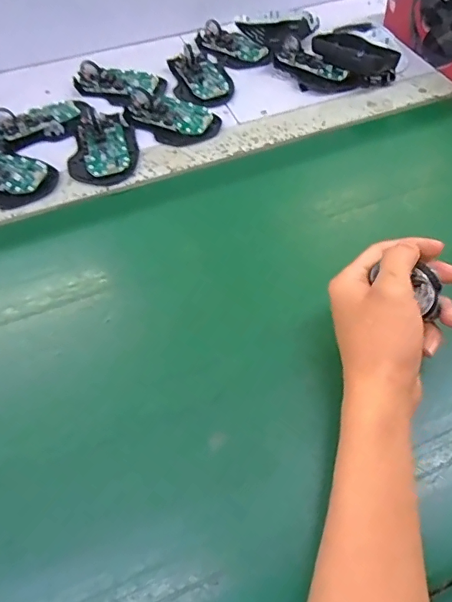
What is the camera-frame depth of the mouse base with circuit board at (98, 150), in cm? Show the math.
Edges: (90, 106), (91, 184)
Real size parallel to the image plane ≈ 8.5 cm
Apparent size = √((91 − 90)² + (184 − 106)²) = 78 px
Focal length ≈ 470 px
Distance = focal length × real size ÷ apparent size = 470 × 8.5 ÷ 78 = 51.2 cm
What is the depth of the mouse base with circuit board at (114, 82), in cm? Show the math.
Edges: (75, 75), (162, 94)
Real size parallel to the image plane ≈ 11.1 cm
Apparent size = √((162 − 75)² + (94 − 75)²) = 89 px
Distance = focal length × real size ÷ apparent size = 470 × 11.1 ÷ 89 = 58.6 cm
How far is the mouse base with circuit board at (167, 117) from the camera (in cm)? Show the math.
Edges: (125, 106), (215, 135)
Real size parallel to the image plane ≈ 10.9 cm
Apparent size = √((215 − 125)² + (135 − 106)²) = 95 px
Distance = focal length × real size ÷ apparent size = 470 × 10.9 ÷ 95 = 53.9 cm
